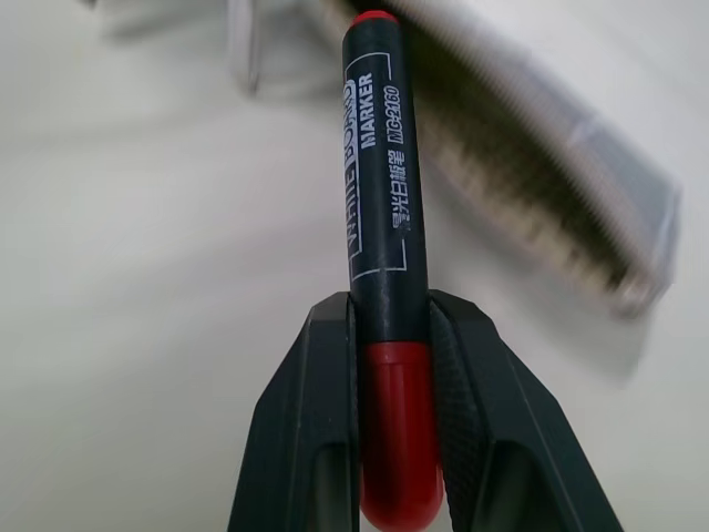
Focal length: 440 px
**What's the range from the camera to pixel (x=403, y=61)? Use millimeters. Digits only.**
110

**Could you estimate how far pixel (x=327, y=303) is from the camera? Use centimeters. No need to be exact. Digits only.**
9

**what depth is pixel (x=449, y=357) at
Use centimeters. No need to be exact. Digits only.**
7

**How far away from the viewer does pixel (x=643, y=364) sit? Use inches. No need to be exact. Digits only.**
6

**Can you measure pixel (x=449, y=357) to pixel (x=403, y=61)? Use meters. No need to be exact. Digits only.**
0.08

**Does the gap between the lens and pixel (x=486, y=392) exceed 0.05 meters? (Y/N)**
Y.

